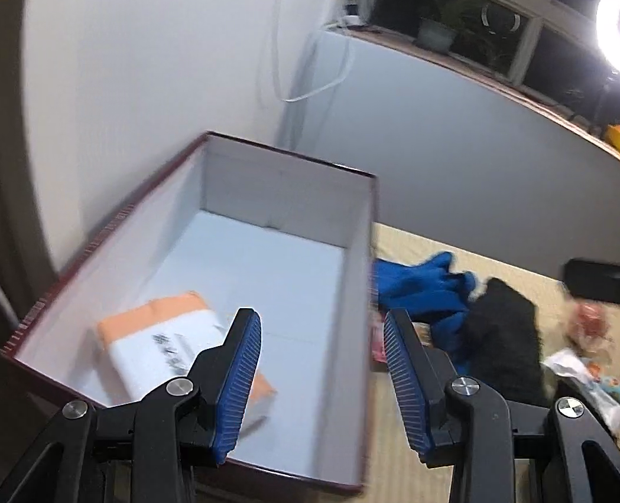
[request] From this vantage point, how far off is the black soft cloth at column 501, row 333? A rough figure will do. Answer in a sentence.
[reply] The black soft cloth at column 501, row 333 sits about 32cm away.
[request] Distance from camera: which is greater, the dark red box at column 366, row 304 or the point at column 216, row 169? Tell me briefly.
[reply] Farther: the point at column 216, row 169
[request] What's the as-the-crow-flies distance from the dark red box at column 366, row 304 to the point at column 107, row 414? A rough figure will do. Tell me briefly.
[reply] Approximately 18cm.
[request] Does the blue glove at column 424, row 286 or the point at column 583, row 225 sit farther from the camera? Answer in a sentence.
[reply] My answer is the point at column 583, row 225.
[request] Estimate the real-world distance between the black soft cloth at column 501, row 333 and the blue glove at column 424, row 286. A rough figure will do. Tell me briefly.
[reply] About 9cm.
[request] How far do you reckon the point at column 252, row 2 is from the point at column 216, row 169? A rough figure will do. Tell me briefly.
[reply] ~19cm
[request] The point at column 478, row 363 or the point at column 106, row 192: which one is nearer the camera? Tell me briefly.
[reply] Going with the point at column 106, row 192.
